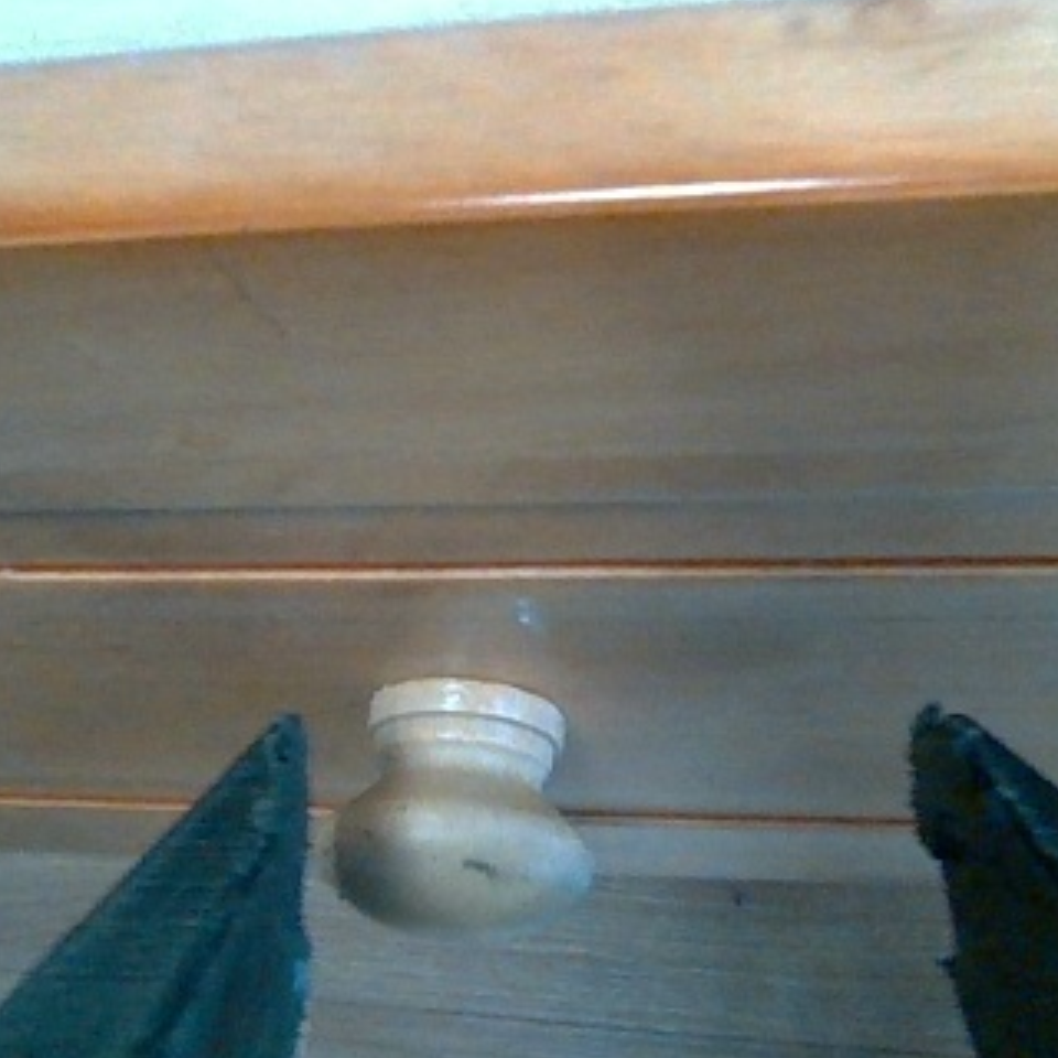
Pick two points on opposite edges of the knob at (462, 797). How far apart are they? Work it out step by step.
Real size: about 2.1 cm
Endpoints: (462, 679), (462, 930)
Apparent size = 930 - 679 = 251 px
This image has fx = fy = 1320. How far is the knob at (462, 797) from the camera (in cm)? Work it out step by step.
Distance from the camera = focal length * real size / apparent size = 1320 * 2.1 / 251 = 11.0 cm
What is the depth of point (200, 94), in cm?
7.1
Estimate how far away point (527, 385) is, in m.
0.077
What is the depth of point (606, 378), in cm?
7.6
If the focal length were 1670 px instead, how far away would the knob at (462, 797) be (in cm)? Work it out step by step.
Distance from the camera = focal length * real size / apparent size = 1670 * 2.1 / 251 = 14.0 cm
